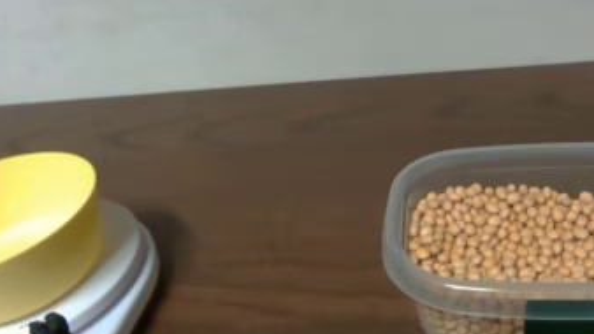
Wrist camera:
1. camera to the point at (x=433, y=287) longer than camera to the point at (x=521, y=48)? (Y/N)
N
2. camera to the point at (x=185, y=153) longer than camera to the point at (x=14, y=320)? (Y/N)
Y
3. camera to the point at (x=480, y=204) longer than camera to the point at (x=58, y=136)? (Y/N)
N
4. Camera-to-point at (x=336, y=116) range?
21.7 inches
